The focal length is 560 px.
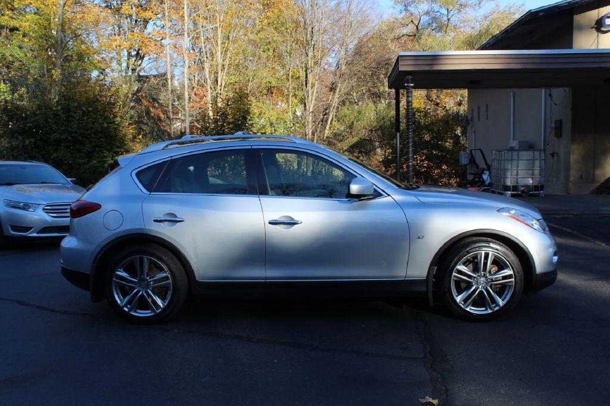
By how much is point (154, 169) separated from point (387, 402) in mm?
2971

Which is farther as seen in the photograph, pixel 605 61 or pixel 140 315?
pixel 605 61

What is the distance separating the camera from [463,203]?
16.3 feet

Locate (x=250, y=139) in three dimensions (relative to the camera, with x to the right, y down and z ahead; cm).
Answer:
(-52, -60, 527)

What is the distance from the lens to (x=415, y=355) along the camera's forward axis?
431 cm

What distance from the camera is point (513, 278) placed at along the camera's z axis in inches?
194

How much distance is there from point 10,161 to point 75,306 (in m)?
6.36

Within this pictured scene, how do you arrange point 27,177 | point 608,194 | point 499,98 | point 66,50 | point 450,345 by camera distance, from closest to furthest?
point 450,345, point 27,177, point 608,194, point 499,98, point 66,50

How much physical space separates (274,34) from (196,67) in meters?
4.78

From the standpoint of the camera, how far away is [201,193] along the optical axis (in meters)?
5.03

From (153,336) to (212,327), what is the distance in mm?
529

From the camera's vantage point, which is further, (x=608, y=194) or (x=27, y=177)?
(x=608, y=194)

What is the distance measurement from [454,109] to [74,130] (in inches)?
868

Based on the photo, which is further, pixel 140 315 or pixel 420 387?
pixel 140 315

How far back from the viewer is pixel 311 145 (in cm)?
517

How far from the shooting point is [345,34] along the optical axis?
24.1 m

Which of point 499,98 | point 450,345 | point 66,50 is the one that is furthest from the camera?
point 66,50

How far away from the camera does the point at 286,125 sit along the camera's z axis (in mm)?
24531

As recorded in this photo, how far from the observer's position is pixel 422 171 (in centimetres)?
2103

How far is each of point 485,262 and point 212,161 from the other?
2630 millimetres

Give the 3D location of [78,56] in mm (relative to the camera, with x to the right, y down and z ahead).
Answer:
(-13642, -8825, 33594)

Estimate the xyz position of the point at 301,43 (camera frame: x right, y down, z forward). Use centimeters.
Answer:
(-14, -696, 2423)

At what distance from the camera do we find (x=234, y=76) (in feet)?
103
